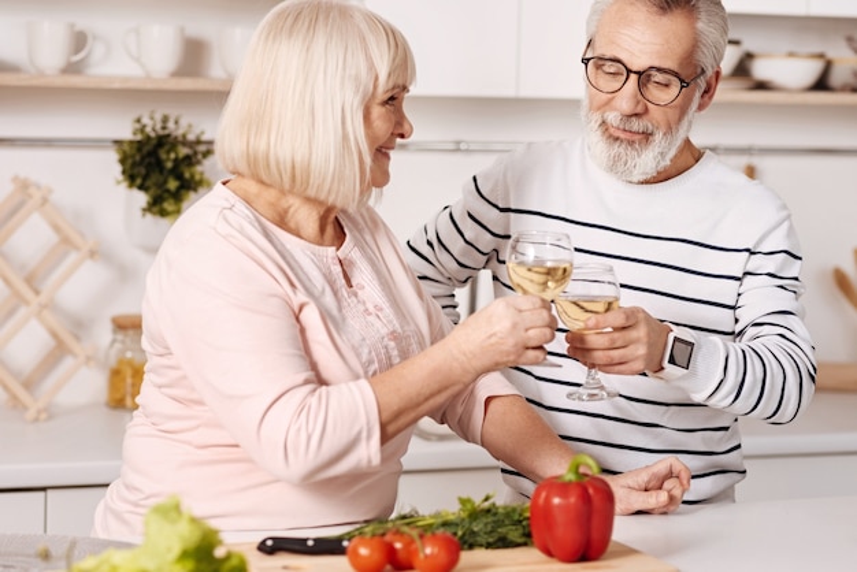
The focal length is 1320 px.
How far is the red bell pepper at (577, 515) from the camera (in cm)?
142.4
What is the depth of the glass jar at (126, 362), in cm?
281.8
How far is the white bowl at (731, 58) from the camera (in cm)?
300.0
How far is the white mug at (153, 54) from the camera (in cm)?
272.3
